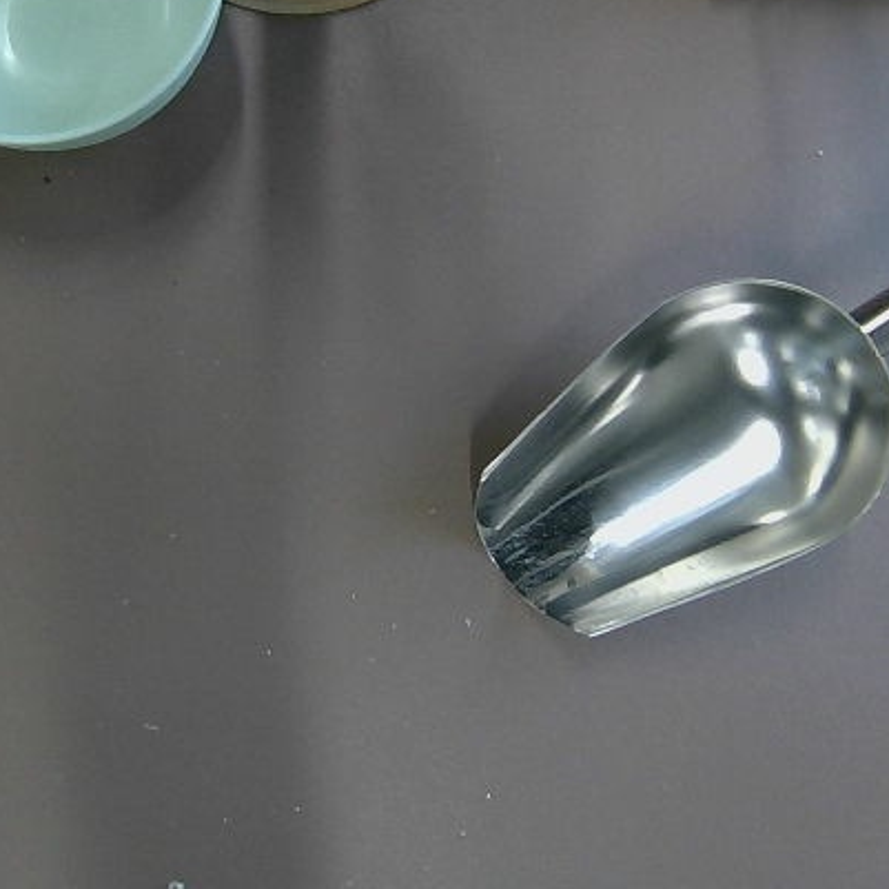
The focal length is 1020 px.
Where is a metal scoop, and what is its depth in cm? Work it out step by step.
Location: (699, 457)
Edges: (734, 282), (835, 535)
Span in pixels = √((835 − 734)² + (535 − 282)²) = 272 px
True span ≈ 9.3 cm
Distance = focal length × true span / span in pixels = 1020 × 9.3 / 272 = 34.9 cm
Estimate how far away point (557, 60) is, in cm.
39.8
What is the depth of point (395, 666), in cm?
38.0
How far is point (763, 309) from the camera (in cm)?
35.2
